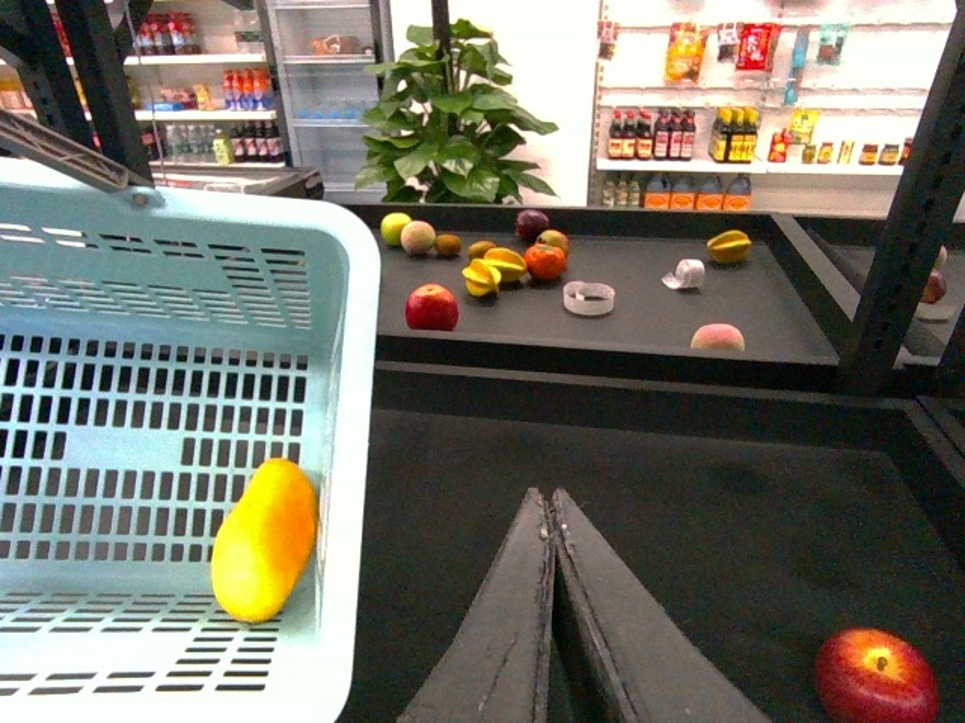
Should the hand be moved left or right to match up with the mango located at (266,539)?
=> left
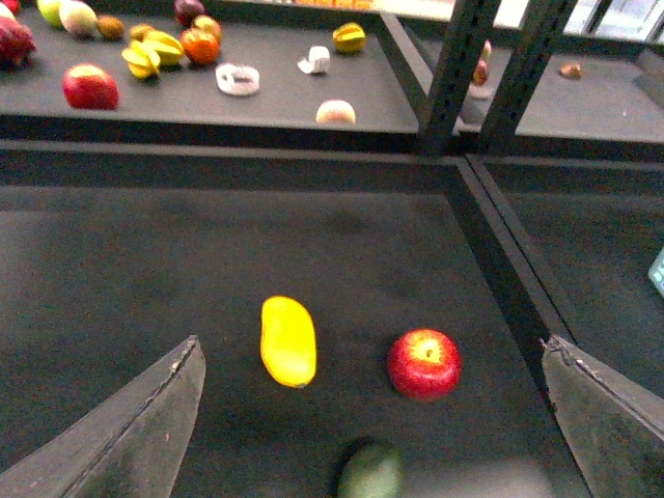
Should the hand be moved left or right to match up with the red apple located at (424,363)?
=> right
